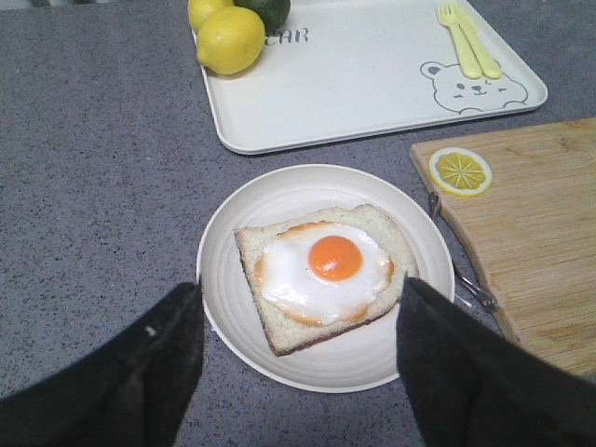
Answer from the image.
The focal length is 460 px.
depth from camera for pixel (246, 188)
Use centimeters.
=> 39.4
At what distance from the camera does pixel (518, 205) appear (centimeters)?
=> 41.8
Estimate the true distance between pixel (246, 188) and pixel (479, 65). Use centimeters.
=> 34.0
